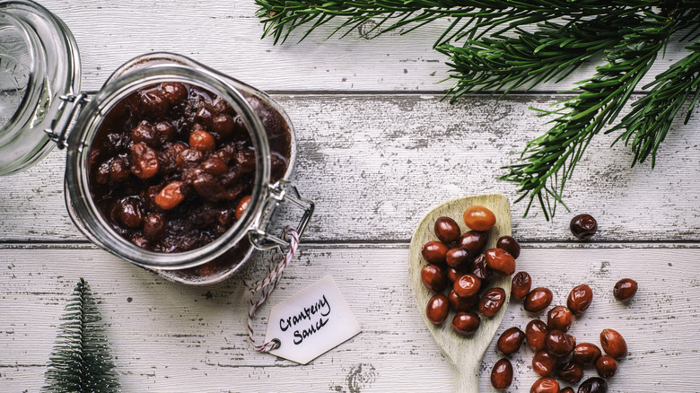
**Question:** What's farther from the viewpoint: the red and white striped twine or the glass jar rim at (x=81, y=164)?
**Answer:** Farther: the red and white striped twine

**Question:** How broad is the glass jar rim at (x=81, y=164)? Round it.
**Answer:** 9 centimeters wide.

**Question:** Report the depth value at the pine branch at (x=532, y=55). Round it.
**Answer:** The depth is 31 centimeters.

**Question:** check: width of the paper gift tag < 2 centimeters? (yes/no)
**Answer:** No

